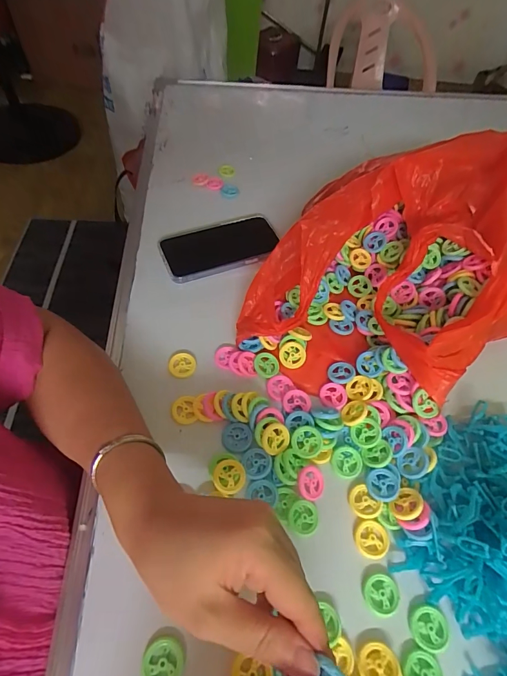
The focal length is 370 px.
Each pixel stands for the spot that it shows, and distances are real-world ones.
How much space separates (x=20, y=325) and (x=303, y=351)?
10.83 inches

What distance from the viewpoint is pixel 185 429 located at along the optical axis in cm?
37.1

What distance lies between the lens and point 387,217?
493mm

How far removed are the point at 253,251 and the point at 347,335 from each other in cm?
17.8

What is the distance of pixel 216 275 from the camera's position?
488mm

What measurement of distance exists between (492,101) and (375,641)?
3.583 ft

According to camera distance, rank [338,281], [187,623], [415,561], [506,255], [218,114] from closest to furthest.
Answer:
1. [187,623]
2. [415,561]
3. [506,255]
4. [338,281]
5. [218,114]

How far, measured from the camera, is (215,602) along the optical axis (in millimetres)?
195

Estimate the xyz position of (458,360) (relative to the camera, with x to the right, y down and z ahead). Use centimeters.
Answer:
(20.3, 2.2, 36.7)

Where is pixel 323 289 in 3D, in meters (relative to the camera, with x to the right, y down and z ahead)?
(0.088, -0.061, 0.470)

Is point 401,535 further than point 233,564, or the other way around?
point 401,535

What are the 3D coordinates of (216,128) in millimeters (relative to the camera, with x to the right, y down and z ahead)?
(-96, -539, 959)

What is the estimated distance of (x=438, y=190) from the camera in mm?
472

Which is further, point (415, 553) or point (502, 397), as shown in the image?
point (502, 397)

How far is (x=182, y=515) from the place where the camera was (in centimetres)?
22.6

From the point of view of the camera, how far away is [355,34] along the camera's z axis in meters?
1.580

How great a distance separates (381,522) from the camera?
33.2 centimetres

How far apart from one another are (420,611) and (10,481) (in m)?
0.329

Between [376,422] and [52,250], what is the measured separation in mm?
1290

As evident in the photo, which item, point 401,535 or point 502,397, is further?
point 502,397

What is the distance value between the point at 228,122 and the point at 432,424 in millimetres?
875

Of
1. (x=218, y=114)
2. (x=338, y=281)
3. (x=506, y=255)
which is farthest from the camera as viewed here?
(x=218, y=114)

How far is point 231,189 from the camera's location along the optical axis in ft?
2.024
